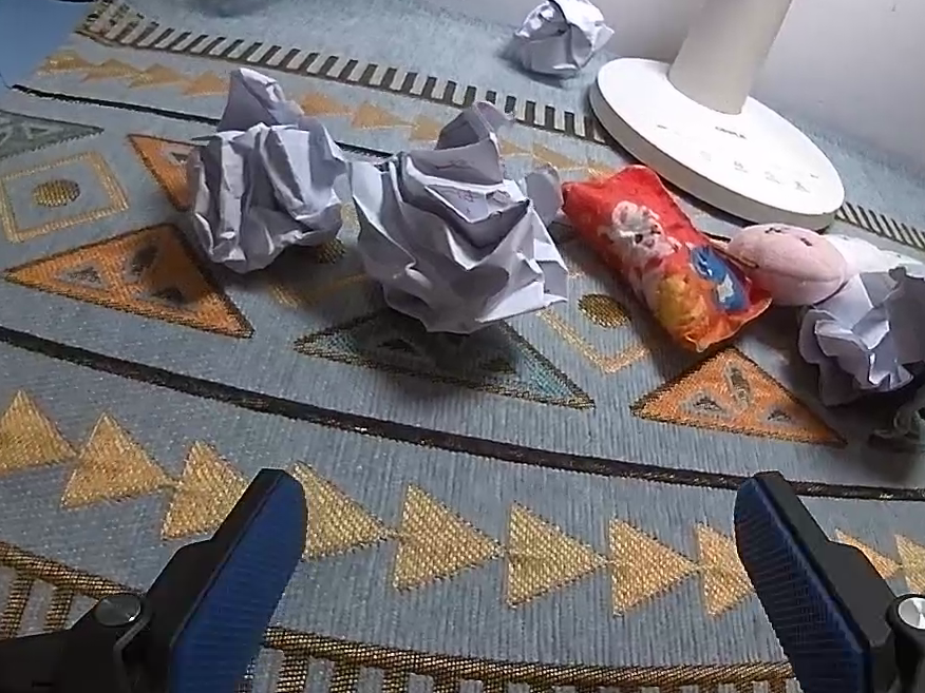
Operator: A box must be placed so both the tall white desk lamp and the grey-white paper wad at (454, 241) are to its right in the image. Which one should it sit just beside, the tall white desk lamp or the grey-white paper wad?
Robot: The grey-white paper wad
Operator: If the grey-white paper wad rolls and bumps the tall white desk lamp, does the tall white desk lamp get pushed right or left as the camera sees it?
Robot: Right
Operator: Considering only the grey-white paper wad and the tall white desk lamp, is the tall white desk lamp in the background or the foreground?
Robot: The background
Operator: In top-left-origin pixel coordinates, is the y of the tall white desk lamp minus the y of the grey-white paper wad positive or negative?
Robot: Negative
